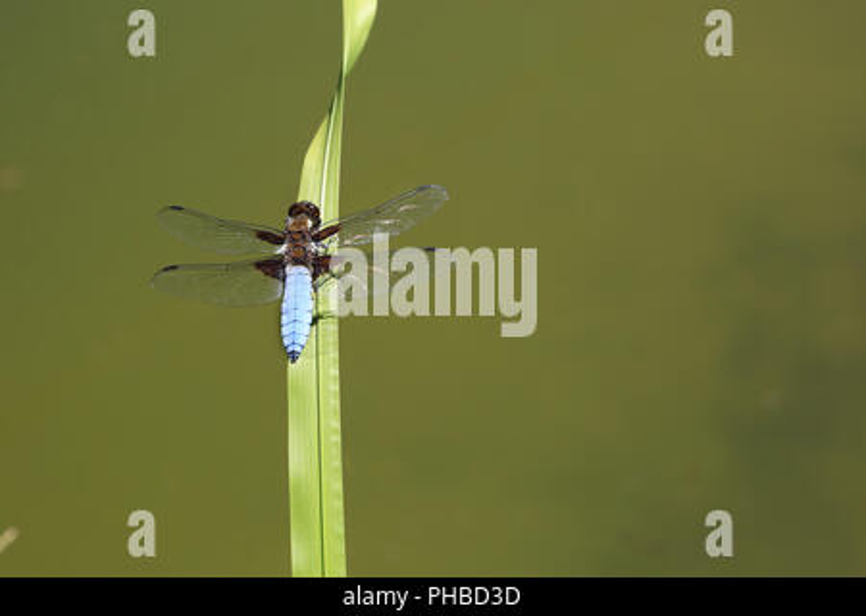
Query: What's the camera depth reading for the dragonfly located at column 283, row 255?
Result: 27.1 cm
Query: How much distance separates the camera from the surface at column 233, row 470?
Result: 32.4 cm
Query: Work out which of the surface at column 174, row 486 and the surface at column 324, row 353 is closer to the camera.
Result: The surface at column 324, row 353
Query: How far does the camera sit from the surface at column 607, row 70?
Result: 36.6 cm
